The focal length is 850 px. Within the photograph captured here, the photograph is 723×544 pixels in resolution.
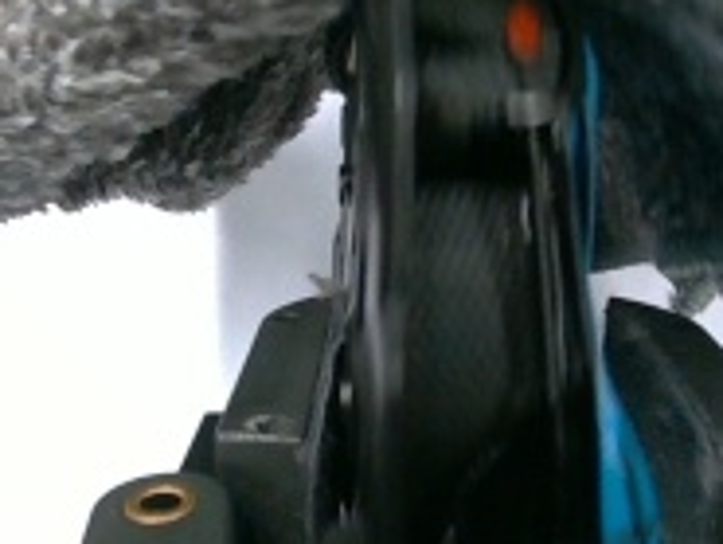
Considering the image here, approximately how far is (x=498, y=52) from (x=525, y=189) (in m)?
0.021

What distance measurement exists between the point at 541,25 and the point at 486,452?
0.044 m

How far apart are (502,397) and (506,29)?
3.8cm

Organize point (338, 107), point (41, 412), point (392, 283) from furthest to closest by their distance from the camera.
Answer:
1. point (338, 107)
2. point (41, 412)
3. point (392, 283)

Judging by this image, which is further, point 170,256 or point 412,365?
point 170,256

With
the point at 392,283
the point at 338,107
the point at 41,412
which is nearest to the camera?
the point at 392,283

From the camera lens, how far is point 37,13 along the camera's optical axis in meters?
0.080

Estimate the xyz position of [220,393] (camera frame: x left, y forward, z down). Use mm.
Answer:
(33, 201, 29)

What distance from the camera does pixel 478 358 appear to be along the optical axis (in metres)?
0.073

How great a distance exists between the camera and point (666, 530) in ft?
0.257

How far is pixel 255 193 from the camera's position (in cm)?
22.4

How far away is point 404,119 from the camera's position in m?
0.084

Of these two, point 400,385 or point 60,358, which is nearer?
point 400,385

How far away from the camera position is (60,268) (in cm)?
21.4

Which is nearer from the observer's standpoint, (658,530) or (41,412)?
(658,530)

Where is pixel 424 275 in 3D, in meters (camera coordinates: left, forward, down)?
(-0.005, 0.073, 0.000)

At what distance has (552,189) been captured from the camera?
72 mm

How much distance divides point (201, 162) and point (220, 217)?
117mm

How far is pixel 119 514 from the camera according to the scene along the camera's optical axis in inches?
2.67

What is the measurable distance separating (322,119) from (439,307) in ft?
0.550

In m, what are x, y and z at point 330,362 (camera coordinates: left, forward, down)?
(0.003, 0.085, 0.009)

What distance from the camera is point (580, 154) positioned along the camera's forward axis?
7.2 centimetres

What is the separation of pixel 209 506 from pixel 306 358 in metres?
0.021
